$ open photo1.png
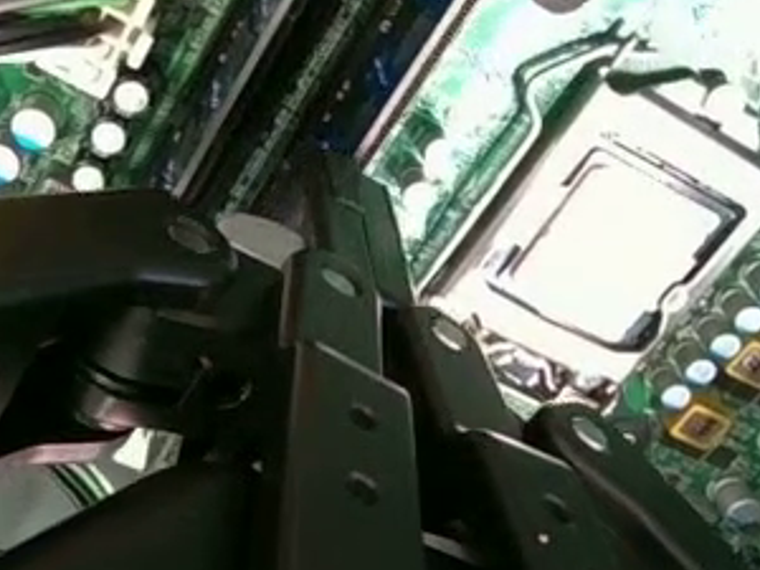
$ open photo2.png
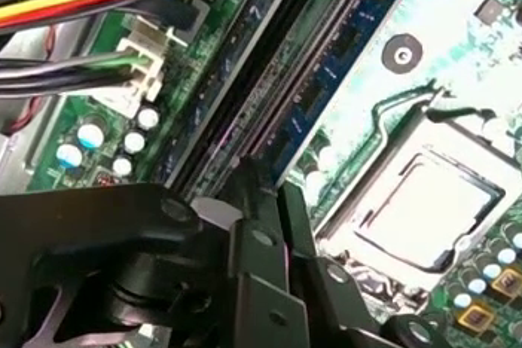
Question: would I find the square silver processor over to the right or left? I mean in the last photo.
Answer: Right.

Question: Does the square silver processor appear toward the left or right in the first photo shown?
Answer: Right.

